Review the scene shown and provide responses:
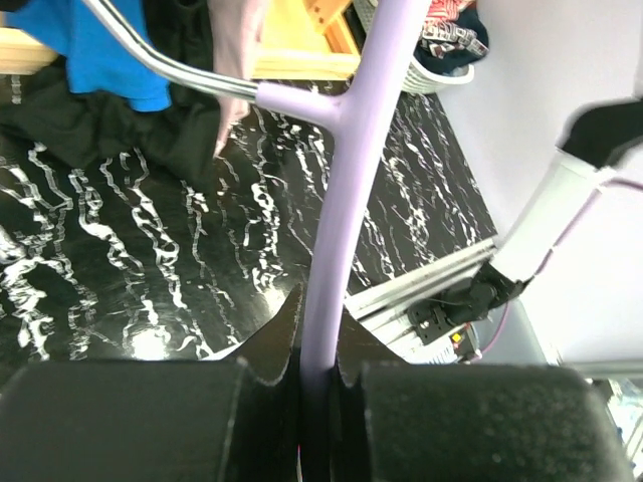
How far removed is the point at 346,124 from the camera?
64 millimetres

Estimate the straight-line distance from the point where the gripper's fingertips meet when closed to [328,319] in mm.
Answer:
73

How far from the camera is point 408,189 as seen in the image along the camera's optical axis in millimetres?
761

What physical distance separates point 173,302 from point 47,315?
0.396ft

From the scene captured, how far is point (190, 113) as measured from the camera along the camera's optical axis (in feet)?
1.536

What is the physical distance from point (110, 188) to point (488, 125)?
30.85 inches

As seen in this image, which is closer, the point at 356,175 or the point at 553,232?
the point at 356,175

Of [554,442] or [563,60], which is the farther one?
[563,60]

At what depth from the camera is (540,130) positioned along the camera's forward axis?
0.808 metres

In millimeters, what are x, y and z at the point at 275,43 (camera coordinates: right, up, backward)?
(-81, 345, -668)

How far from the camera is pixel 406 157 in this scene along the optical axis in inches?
31.06

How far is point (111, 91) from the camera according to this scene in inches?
16.44

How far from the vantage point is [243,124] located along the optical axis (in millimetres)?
585

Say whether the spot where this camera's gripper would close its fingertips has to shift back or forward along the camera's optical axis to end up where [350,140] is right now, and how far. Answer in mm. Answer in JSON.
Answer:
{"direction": "back", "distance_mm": 85}

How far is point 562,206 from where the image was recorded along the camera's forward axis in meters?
0.511

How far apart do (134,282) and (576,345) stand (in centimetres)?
89.3

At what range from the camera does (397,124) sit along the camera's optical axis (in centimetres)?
80.5

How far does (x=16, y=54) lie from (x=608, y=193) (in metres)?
0.945

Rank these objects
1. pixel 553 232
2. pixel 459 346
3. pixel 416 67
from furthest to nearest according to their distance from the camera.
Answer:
pixel 416 67
pixel 459 346
pixel 553 232

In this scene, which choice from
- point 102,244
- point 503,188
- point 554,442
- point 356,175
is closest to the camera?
point 554,442

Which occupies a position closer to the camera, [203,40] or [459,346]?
[203,40]

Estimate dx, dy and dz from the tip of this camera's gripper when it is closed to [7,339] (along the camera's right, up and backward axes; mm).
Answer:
(-290, -69, -210)

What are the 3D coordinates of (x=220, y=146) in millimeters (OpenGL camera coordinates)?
(-138, 133, -527)

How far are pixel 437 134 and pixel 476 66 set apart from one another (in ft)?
0.567

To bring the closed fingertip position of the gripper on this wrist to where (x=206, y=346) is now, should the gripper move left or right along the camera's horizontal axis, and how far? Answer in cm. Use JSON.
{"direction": "left", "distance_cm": 13.5}

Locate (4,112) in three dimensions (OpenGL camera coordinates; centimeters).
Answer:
(-33.8, 14.0, -41.1)

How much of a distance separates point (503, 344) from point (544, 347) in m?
0.144
